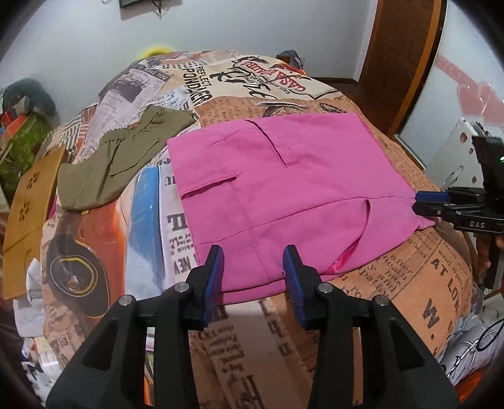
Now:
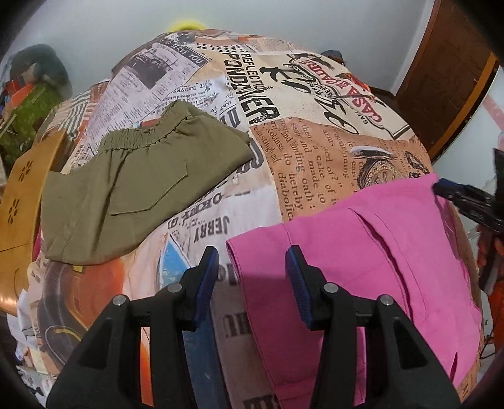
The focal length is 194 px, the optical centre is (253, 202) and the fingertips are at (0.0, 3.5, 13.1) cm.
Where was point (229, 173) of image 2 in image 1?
[180, 132]
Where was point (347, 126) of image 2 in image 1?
[267, 96]
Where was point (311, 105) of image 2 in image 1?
[238, 89]
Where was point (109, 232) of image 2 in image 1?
[109, 185]
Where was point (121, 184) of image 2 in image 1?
[116, 158]
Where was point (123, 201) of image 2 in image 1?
[118, 166]
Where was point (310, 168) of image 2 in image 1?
[223, 115]
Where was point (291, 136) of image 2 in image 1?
[215, 104]
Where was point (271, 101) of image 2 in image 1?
[209, 91]
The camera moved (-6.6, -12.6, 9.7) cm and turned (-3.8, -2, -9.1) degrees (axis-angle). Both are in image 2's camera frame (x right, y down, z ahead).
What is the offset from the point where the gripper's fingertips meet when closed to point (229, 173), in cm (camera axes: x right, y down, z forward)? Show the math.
In image 1: (180, 132)
Lens distortion: too large to triangulate
Estimated depth ≈ 19.5 cm
Right of the camera = (x - centre x) * depth / focal length = (229 - 253) * 19.5 / 194 = -2.4 cm
Down from the camera = (y - centre y) * depth / focal length = (173 - 202) * 19.5 / 194 = -2.9 cm
Offset = (right, down, depth) - fingertips = (-2.4, -2.9, 19.5) - (0.0, 3.5, 13.1) = (-2.4, -6.4, 6.4) cm
Between the fingers? no
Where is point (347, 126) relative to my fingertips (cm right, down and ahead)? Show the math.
In image 1: (267, 96)
Lens distortion: too large to triangulate
Estimated depth ≈ 26.5 cm
Right of the camera ≈ 15.0 cm
Down from the camera ≈ -12.2 cm
Offset = (right, down, depth) - fingertips = (15.0, -12.2, 26.5) - (0.0, 3.5, 13.1) = (15.0, -15.7, 13.4) cm
Between the fingers? no
